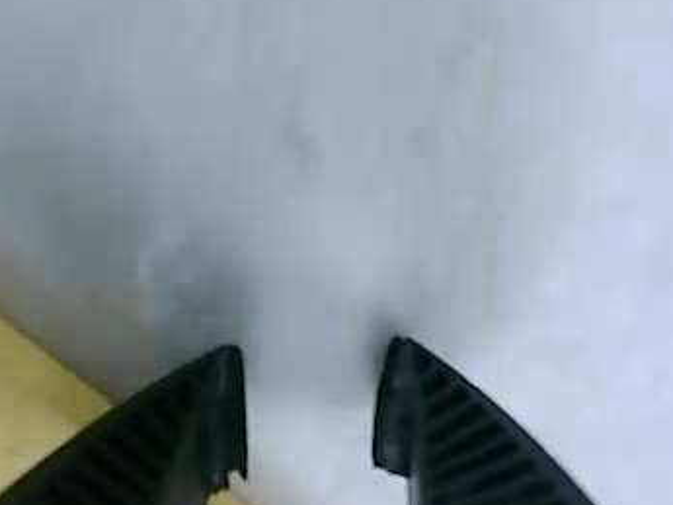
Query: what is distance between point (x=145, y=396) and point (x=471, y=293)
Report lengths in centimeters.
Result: 5.2 centimeters
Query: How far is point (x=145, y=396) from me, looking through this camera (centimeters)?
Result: 11.5 centimeters
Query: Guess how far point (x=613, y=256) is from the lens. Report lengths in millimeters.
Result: 137 millimeters
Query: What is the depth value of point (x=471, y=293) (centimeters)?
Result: 13.6 centimeters
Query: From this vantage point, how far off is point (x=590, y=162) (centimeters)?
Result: 13.0 centimeters
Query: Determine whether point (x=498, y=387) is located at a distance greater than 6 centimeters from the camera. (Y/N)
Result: Y
